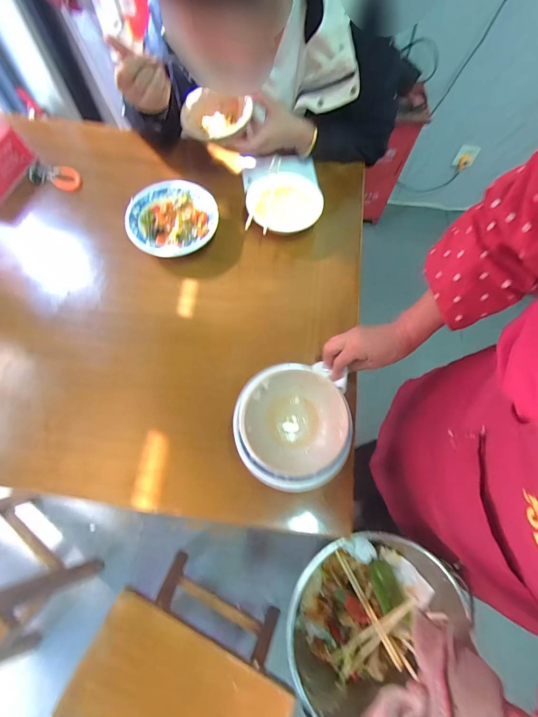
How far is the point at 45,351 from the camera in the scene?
0.574m

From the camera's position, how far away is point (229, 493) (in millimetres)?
501

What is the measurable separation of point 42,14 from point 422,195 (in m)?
1.608

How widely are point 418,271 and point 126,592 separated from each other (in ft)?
5.594

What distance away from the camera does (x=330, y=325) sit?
2.077 feet

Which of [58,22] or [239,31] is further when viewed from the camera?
[58,22]

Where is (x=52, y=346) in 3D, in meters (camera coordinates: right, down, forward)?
(-0.376, -0.020, 0.579)

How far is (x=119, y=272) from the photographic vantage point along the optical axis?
2.055 ft

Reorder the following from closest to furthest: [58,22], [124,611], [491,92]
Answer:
[124,611] < [58,22] < [491,92]

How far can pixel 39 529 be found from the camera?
42.46 inches

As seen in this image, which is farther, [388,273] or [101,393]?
[388,273]

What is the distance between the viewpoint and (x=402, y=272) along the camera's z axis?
1663 mm

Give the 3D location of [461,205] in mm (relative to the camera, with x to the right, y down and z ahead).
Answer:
(944, -749, 1635)

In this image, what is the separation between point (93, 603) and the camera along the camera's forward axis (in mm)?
1095

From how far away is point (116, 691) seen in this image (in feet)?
2.123

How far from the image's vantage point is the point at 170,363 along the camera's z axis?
577 mm

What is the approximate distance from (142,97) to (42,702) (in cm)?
171.3

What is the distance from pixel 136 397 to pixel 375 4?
824 mm

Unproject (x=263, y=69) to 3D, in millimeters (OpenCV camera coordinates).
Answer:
(-10, -548, 632)

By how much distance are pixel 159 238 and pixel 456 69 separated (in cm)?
136.1

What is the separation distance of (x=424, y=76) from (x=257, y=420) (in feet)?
4.784

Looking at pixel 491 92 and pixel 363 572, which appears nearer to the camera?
pixel 363 572

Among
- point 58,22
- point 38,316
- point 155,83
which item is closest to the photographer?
point 155,83
